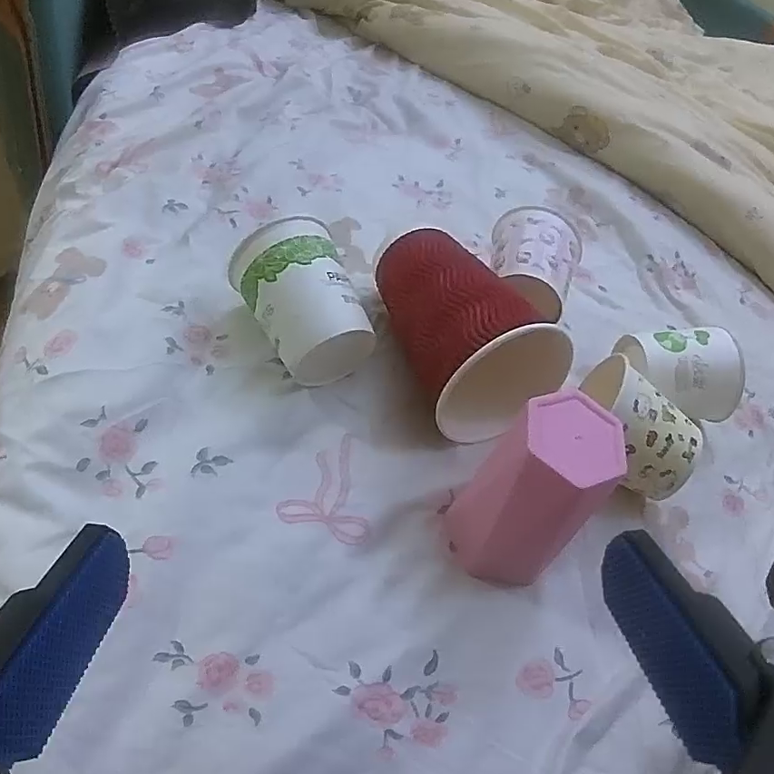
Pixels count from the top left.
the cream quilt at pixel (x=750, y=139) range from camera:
58.5 centimetres.
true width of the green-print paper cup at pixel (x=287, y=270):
5.6 centimetres.
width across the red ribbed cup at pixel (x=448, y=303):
6.7 centimetres.
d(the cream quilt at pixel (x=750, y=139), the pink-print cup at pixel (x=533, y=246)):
53.6 centimetres.
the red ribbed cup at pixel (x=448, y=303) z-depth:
29.7 centimetres.
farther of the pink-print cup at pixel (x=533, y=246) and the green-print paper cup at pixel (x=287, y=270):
The pink-print cup.
